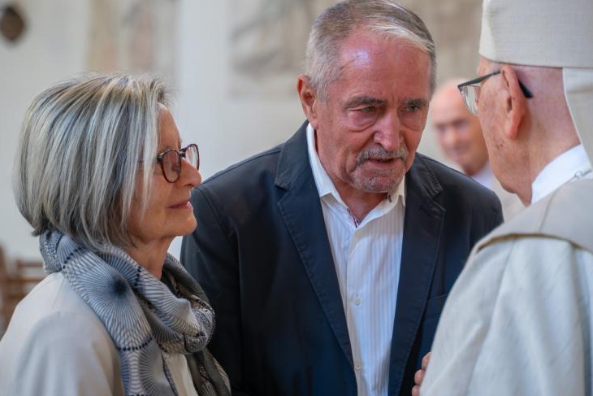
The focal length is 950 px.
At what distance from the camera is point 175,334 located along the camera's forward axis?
1911mm

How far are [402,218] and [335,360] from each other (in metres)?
0.41

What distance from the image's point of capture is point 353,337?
2.24 m

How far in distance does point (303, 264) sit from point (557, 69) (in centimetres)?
85

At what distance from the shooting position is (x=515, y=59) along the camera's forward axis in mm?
1665

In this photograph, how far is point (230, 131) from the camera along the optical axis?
24.7 feet

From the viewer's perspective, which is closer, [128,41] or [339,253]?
[339,253]

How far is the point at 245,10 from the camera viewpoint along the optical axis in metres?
7.50

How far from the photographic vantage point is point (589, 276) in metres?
1.43

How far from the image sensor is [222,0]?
7.58 metres

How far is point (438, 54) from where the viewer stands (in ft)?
23.4

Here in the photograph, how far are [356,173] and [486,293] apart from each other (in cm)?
83

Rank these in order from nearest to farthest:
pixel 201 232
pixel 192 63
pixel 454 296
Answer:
pixel 454 296, pixel 201 232, pixel 192 63

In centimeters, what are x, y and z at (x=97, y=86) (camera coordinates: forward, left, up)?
(192, 40, 22)

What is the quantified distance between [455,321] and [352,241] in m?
0.81

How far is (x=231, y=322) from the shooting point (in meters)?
2.25

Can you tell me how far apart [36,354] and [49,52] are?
6.71 m

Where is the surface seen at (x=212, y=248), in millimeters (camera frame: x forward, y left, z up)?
(2244, 198, -118)

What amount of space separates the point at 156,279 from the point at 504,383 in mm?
807

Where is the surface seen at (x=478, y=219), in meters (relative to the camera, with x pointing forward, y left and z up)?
(2.45, -0.47, -0.06)

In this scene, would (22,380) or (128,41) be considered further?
(128,41)

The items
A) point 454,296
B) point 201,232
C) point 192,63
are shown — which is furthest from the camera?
point 192,63

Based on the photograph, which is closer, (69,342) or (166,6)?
(69,342)
